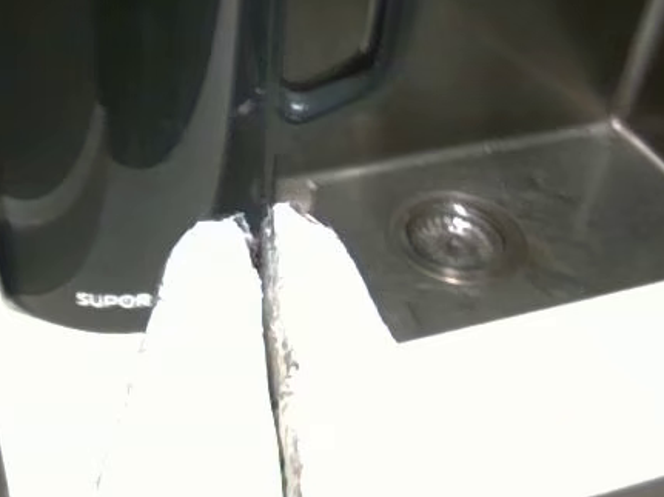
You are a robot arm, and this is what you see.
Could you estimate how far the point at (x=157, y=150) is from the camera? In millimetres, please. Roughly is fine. 393
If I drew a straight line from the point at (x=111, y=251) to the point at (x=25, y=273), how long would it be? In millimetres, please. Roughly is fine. 45
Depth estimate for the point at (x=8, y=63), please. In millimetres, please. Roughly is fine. 366
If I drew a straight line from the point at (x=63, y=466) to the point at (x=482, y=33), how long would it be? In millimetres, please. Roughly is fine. 620
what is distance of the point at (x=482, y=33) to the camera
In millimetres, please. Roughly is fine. 897
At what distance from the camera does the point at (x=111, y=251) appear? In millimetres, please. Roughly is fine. 418
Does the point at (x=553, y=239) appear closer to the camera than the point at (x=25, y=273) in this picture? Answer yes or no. no
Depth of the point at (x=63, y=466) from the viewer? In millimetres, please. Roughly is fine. 390
